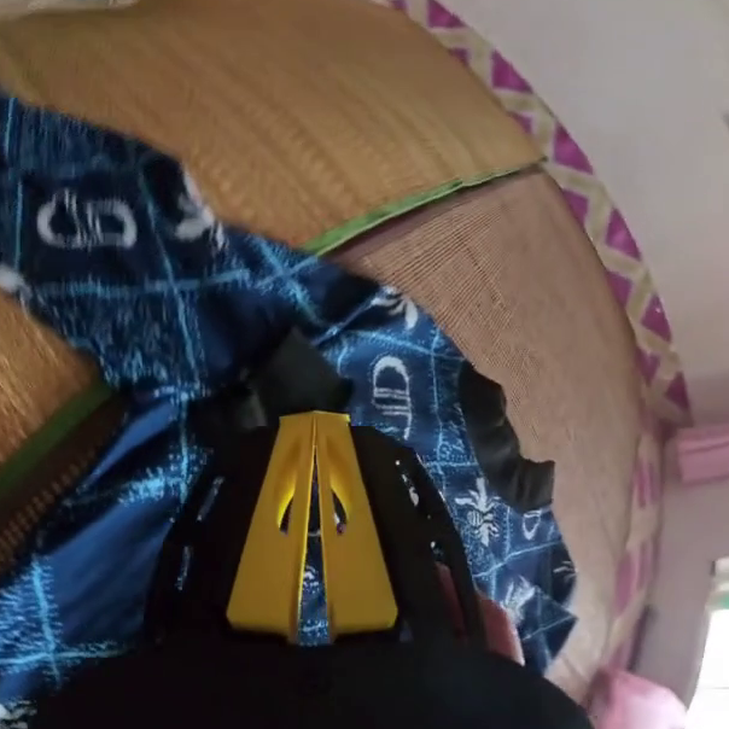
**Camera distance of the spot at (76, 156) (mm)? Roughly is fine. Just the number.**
148

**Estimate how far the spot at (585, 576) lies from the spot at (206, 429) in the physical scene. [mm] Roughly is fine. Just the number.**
597

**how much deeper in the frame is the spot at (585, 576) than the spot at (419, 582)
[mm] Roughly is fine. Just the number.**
359

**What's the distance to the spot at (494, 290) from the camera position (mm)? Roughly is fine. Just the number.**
409

